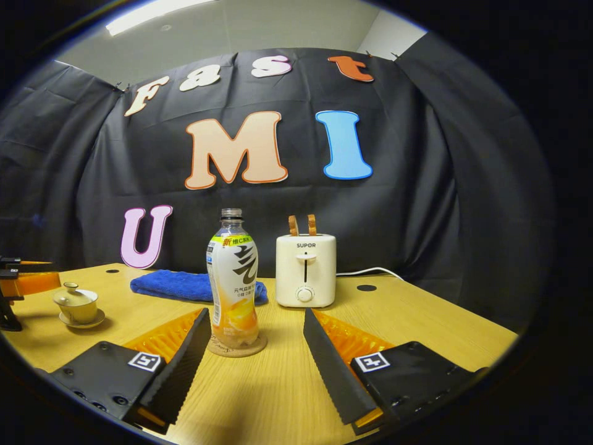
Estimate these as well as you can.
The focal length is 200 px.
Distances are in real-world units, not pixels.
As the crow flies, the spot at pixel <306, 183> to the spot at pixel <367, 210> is 0.22 meters.
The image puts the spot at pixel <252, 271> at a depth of 0.22 meters.
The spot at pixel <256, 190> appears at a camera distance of 0.66 meters.
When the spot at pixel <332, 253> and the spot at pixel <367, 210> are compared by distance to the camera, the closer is the spot at pixel <332, 253>.
